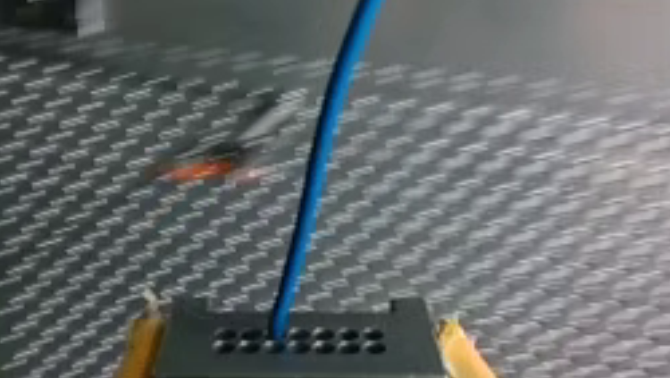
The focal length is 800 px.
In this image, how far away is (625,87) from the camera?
1.415 feet

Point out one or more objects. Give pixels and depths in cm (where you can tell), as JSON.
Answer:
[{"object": "grey connector", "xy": [301, 371]}, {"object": "blue cable", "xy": [330, 138]}, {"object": "perforated bench", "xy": [655, 226], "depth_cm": 44.8}, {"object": "small orange-tipped clip", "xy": [202, 167]}]

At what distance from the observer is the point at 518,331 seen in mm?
472

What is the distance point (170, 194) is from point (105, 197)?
41 mm

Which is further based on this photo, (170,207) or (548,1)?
(170,207)

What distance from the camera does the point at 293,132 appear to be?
1.503 ft

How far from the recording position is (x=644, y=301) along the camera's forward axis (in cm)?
45.9

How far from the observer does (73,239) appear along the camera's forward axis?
1.613 ft

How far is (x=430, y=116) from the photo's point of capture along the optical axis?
17.58 inches

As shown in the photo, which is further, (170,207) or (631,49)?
(170,207)

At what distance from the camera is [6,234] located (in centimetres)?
49.6

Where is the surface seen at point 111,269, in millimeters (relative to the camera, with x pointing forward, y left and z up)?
(494, 139, -50)

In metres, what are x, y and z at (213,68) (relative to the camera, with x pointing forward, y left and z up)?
(0.454, 0.068, 0.068)

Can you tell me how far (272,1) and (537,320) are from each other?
0.767ft

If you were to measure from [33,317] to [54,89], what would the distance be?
15.1cm

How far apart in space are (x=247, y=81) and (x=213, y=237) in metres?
0.10

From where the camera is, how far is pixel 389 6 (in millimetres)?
435
